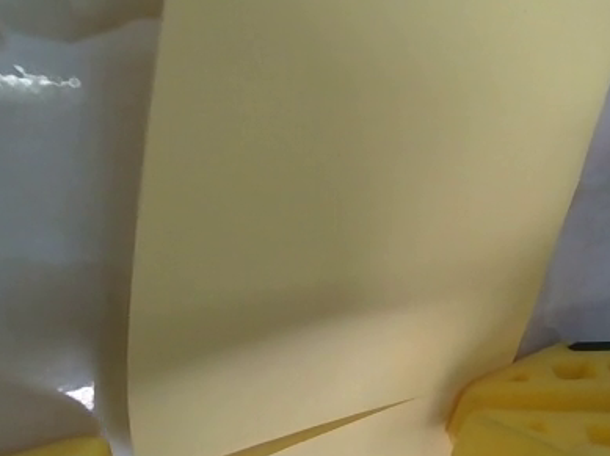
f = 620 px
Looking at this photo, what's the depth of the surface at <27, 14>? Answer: ~0.077 m
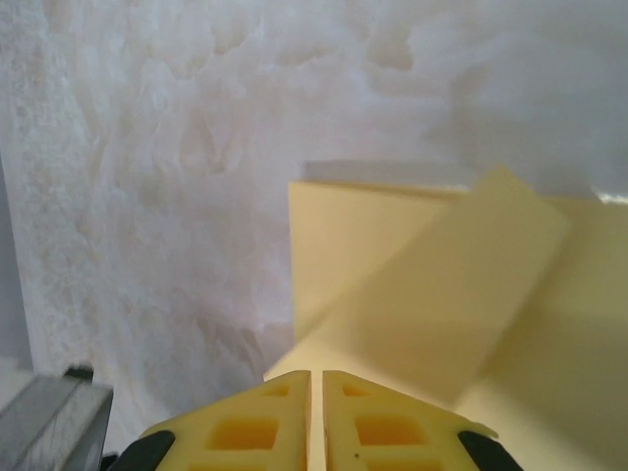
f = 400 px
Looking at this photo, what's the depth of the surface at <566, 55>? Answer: ~0.076 m
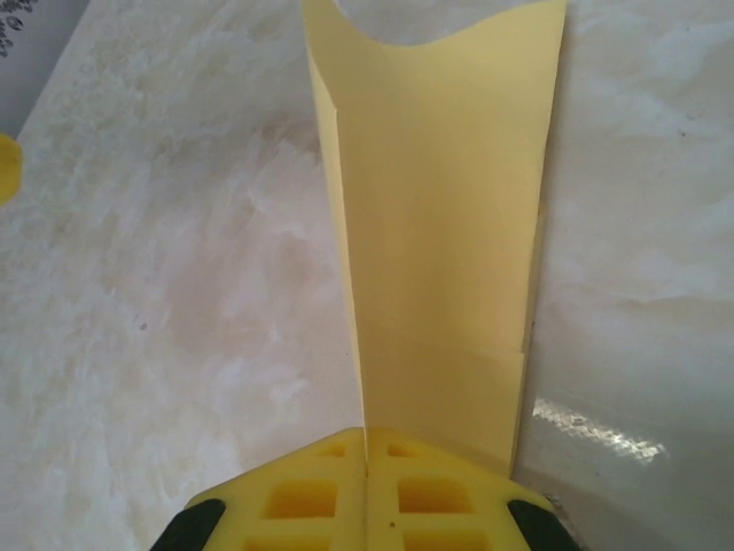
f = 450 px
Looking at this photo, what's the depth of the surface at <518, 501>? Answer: ~0.065 m
